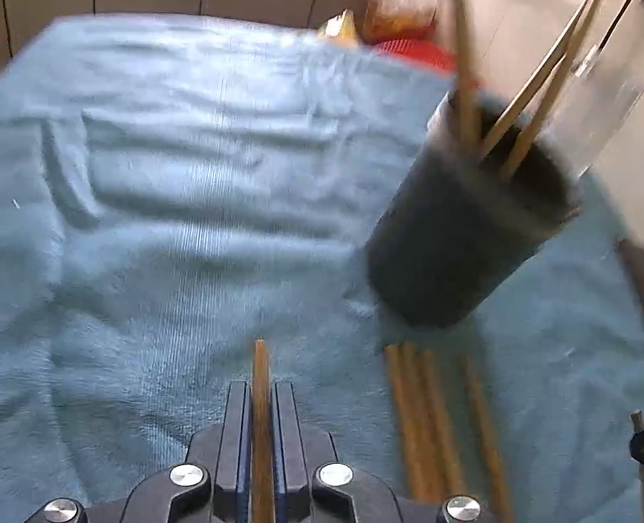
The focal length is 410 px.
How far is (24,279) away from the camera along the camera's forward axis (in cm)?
16.4

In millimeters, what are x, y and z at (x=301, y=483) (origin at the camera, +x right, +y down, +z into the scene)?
(-3, 46, 76)

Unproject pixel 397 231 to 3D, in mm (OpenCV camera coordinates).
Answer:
(38, -15, 204)

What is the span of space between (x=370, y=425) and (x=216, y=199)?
0.495 feet

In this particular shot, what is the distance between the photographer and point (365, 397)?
0.19m

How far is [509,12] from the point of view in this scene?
0.77 meters

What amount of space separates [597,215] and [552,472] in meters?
0.34

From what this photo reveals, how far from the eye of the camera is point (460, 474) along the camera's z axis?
0.18 metres

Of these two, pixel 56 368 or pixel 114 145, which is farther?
pixel 114 145

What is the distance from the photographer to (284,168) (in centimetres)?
26.9

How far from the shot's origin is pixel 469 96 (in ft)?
0.58

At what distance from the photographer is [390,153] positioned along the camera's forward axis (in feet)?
1.05

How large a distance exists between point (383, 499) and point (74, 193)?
22.4 centimetres

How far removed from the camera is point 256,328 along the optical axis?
0.626ft

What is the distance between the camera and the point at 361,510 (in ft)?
0.22

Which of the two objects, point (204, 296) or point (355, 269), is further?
point (355, 269)

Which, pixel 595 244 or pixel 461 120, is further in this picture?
pixel 595 244

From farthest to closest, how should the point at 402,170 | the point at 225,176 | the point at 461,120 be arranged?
the point at 402,170
the point at 225,176
the point at 461,120

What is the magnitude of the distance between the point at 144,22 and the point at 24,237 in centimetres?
32.8

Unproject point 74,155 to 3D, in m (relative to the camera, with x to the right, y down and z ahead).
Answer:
(-0.156, -0.072, 0.223)

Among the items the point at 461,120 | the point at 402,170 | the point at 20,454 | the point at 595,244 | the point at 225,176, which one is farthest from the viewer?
the point at 595,244

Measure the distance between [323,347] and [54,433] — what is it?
0.13 m

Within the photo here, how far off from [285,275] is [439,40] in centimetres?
114.8
